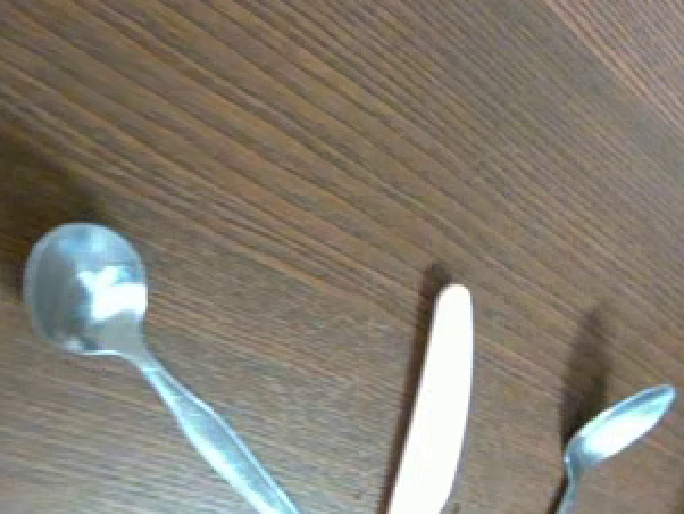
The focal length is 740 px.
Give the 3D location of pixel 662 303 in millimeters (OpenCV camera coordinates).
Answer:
(117, 18, 298)

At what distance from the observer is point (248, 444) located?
194 mm

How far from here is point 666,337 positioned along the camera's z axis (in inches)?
11.95

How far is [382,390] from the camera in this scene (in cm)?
22.1

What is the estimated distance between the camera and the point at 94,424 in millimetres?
167

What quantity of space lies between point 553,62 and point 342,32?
0.261ft

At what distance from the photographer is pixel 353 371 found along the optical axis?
0.21 metres

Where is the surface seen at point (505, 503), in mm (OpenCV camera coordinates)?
(56, 86, 263)

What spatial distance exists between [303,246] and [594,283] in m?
0.12

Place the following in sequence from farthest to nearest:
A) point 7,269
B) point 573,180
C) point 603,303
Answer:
1. point 603,303
2. point 573,180
3. point 7,269

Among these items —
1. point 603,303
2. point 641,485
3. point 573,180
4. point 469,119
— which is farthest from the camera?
point 641,485

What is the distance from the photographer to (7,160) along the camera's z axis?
0.15 m

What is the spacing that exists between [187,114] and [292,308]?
0.06 m

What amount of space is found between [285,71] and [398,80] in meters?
0.04

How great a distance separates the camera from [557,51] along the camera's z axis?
0.796 ft

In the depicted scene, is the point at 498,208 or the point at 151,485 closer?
the point at 151,485

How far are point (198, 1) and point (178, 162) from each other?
36mm

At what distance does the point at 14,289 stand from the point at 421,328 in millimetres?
121

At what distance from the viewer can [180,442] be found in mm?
182

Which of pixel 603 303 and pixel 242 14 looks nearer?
pixel 242 14

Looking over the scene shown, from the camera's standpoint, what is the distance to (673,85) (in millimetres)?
280

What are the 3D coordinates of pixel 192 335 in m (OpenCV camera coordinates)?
(-0.037, 0.019, 0.180)

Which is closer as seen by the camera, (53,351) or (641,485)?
(53,351)
